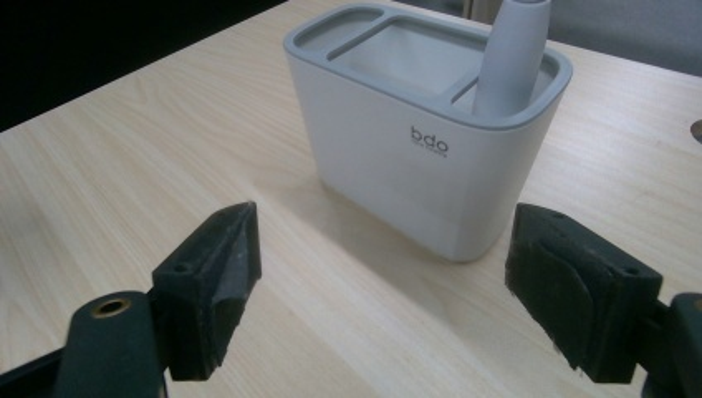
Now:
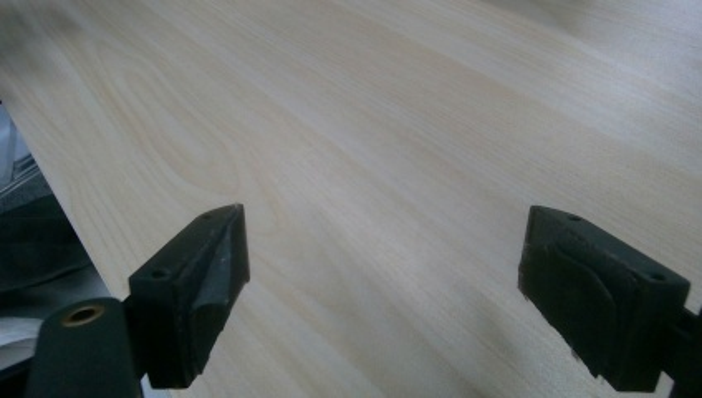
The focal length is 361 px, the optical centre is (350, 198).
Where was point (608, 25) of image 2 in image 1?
[488, 319]
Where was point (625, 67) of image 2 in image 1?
[499, 380]
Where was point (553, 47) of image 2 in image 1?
[438, 346]
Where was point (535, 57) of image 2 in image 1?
[421, 360]
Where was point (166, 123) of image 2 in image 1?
out of view
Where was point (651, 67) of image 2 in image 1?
[522, 382]
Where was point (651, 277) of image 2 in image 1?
on the gripper
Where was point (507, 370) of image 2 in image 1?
out of view
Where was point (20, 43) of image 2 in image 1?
out of view
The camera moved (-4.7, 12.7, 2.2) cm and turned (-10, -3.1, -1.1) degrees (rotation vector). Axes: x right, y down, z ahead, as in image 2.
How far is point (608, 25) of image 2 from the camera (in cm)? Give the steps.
In image 1: (488, 319)
Lens distortion: small
Corrected for the turn = (488, 319) rotated by (10, 3.1, 1.1) degrees = (503, 257)
Parallax in y = 257 - 25 = 232 px
Pixels from centre = 257 - 198 = 59 px
Depth = (focal length * move down - pixels from centre * move ahead) / parallax = (361 * 12.7 - 59 * 2.2) / 232 = (4584.7 - 129.8) / 232 = 4454.9 / 232 = 19.2 cm
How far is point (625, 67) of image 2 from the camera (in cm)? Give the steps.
In image 1: (499, 380)
Lens distortion: small
Corrected for the turn = (499, 380) rotated by (10, 3.1, 1.1) degrees = (508, 313)
Parallax in y = 313 - 67 = 246 px
Pixels from centre = 313 - 198 = 115 px
Depth = (focal length * move down - pixels from centre * move ahead) / parallax = (361 * 12.7 - 115 * 2.2) / 246 = (4584.7 - 253) / 246 = 4331.7 / 246 = 17.6 cm
